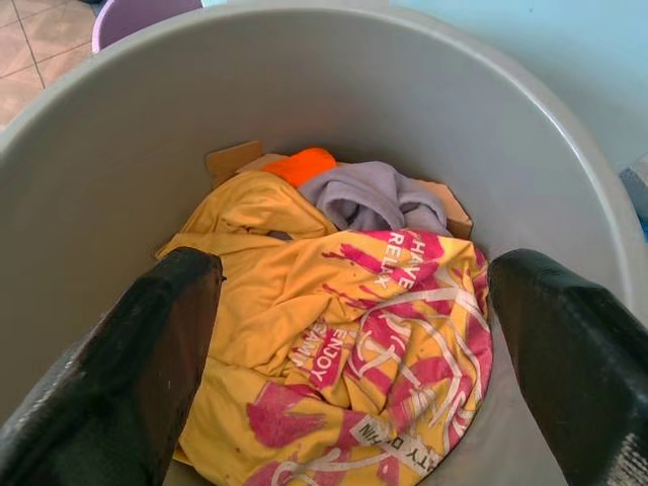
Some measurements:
The object referred to as the grey garment @ [360, 196] is roughly one hundred five millimetres long.
Width-wise, the grey garment @ [360, 196] comes in at fifty millimetres.
